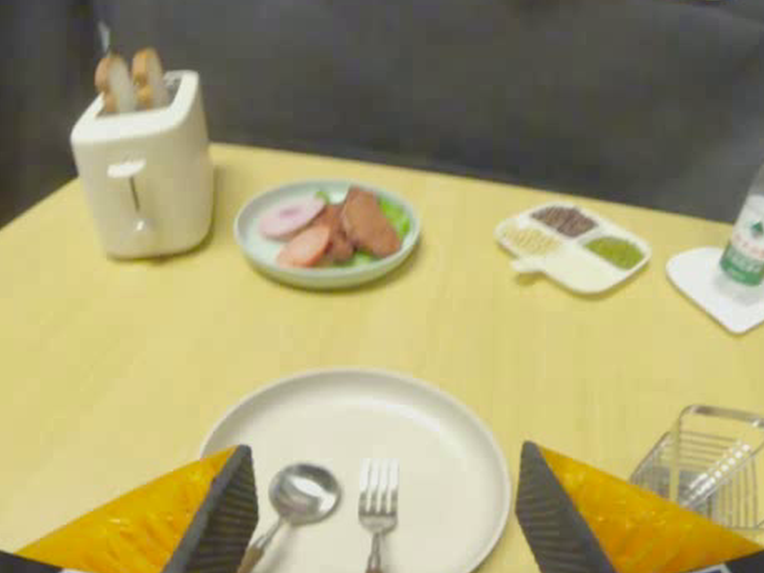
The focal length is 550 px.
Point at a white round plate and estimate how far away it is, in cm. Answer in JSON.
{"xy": [345, 275], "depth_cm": 53.9}
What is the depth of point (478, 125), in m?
0.835
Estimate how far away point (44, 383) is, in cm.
38.5
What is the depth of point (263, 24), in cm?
82.0
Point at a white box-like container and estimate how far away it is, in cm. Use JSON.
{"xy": [145, 170], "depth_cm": 51.1}
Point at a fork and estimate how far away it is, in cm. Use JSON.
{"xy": [382, 470], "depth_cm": 34.9}
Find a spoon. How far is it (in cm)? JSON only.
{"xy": [300, 492], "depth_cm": 32.3}
